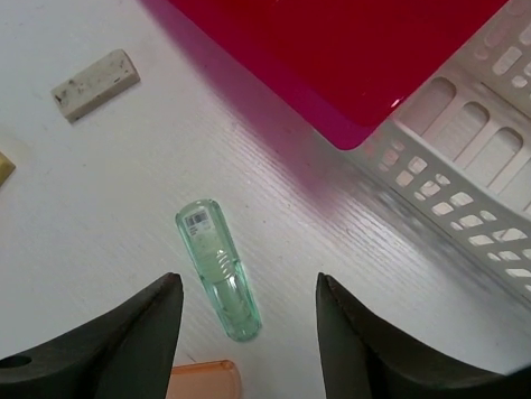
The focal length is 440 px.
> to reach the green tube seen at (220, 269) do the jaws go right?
no
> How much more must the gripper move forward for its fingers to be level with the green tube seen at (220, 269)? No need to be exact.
approx. 7 centimetres
